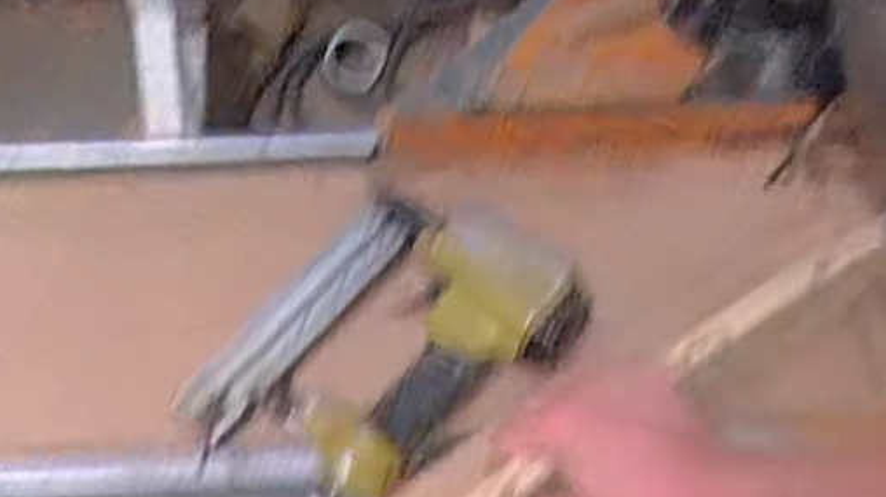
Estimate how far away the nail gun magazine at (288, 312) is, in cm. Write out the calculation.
Opposite edges: (411, 206), (197, 425)
Real size ≈ 20.1 cm
Size in the image = √((411 - 197)² + (425 - 206)²) = 306 px
Focal length ≈ 1100 px
Depth = focal length × real size / size in the image = 1100 × 20.1 / 306 = 72.3 cm
